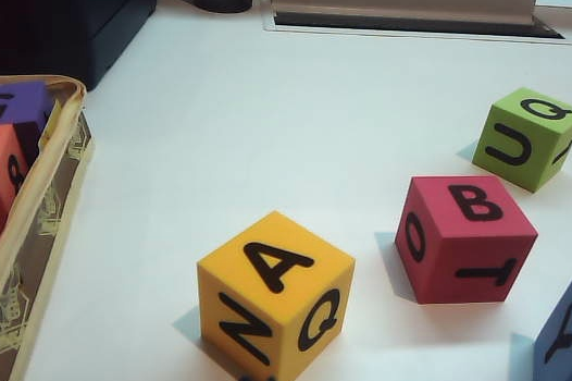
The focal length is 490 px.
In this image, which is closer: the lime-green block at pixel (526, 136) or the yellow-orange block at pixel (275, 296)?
the yellow-orange block
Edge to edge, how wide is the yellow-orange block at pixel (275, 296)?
0.077 meters
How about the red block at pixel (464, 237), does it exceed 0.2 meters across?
no
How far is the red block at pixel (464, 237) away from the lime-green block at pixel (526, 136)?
0.147 meters
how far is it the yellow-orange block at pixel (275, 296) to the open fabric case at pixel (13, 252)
0.113 meters
